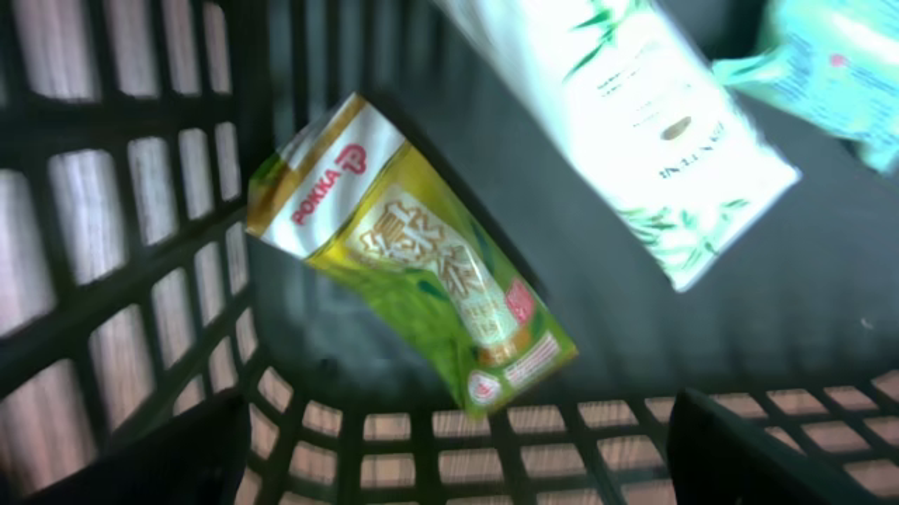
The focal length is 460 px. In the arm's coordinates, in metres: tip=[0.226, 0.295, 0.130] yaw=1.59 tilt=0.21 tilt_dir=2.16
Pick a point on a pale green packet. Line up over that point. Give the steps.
Pale green packet: at (822, 72)
Going straight down, the gripper lands at: (412, 276)
Error right in the image: about 0.167 m
Error up in the image: about 0.073 m
Image right, in the arm's axes = (cos(yaw), sin(yaw)) = (cos(1.59), sin(1.59)) = (-0.019, 1.000)
Image up, in the arm's axes = (-sin(yaw), cos(yaw)) = (-1.000, -0.019)
Move = error right * image right + error up * image up = 0.167 * (-0.019, 1.000) + 0.073 * (-1.000, -0.019) = (-0.076, 0.166) m
New position = tip + move = (0.226, 0.295) + (-0.076, 0.166) = (0.150, 0.461) m
Length of the move = sqrt((-0.076)^2 + 0.166^2) = 0.183 m
Lined up before moving (within 0.02 m)? 0.183 >= 0.02, so no
